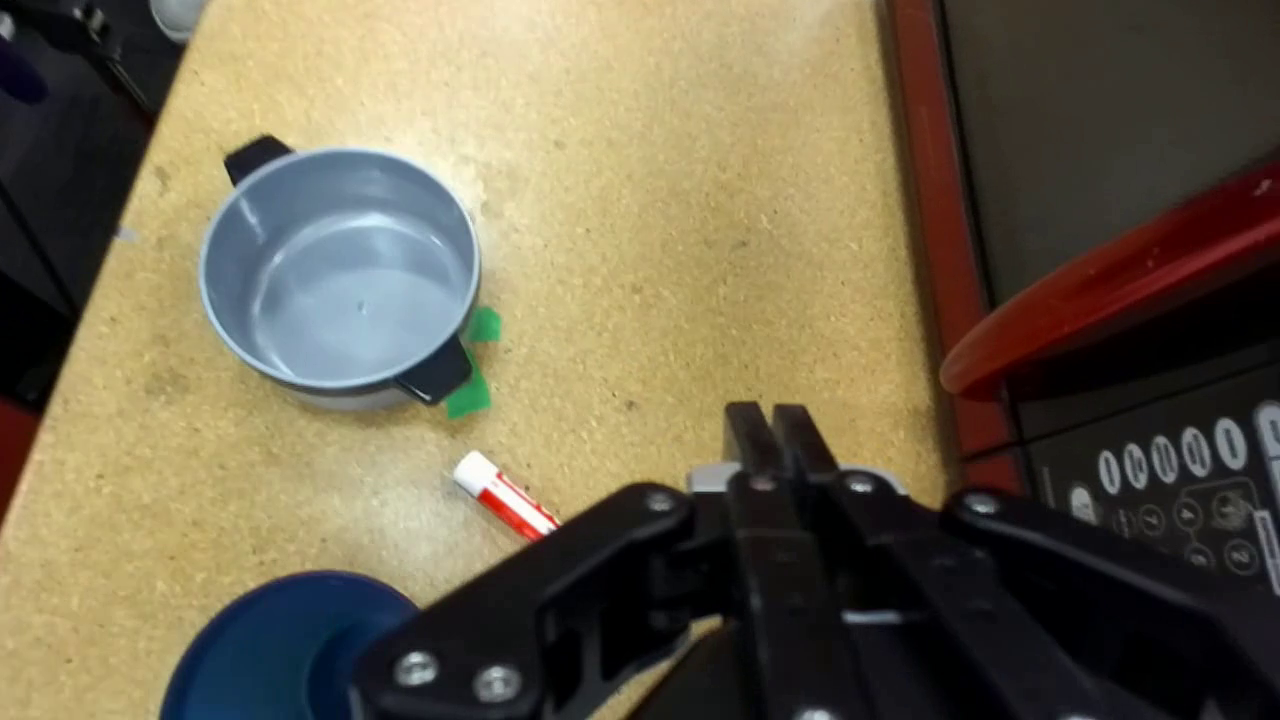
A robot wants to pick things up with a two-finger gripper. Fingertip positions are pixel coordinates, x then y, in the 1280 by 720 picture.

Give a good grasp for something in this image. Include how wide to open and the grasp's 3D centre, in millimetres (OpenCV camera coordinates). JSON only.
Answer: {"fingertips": [[472, 526], [525, 466]], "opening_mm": 40, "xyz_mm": [-71, 67, 372]}

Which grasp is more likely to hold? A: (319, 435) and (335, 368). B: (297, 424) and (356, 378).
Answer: A

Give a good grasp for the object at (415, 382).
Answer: [[183, 259], [282, 275]]

